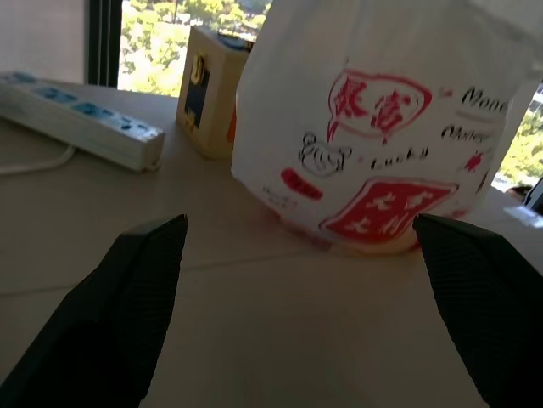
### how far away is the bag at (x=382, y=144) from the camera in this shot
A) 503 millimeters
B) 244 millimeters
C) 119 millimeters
B

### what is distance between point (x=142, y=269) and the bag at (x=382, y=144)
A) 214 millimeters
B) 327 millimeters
A

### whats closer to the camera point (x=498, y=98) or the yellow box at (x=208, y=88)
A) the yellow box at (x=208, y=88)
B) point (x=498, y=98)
B

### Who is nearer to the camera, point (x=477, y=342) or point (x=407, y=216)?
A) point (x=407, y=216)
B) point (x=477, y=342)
B

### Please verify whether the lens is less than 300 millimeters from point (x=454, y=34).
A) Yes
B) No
A

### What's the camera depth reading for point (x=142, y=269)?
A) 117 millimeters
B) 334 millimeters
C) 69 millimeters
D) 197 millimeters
C

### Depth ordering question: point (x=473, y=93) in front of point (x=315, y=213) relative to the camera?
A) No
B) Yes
B

